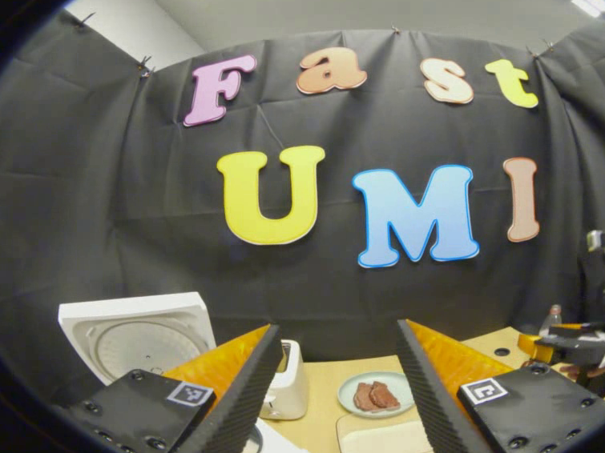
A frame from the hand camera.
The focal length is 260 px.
(1) Need depth of point (183, 276) from the camera. (Unit: inches)
Solution: ~32.0 inches.
(2) Can you tell me whether point (120, 210) or point (380, 114) is closer to the camera?
Solution: Point (380, 114).
(3) Less than 20 inches between the lens and point (318, 258)? Write 1 for yes and 0 for no.
Solution: 0
(4) For this image, determine the depth of point (350, 137). (Unit: inches)
Solution: ~28.9 inches.
(5) How much is the distance from point (472, 342) to point (120, 210)? (Unit: inches)
Solution: ~56.6 inches.
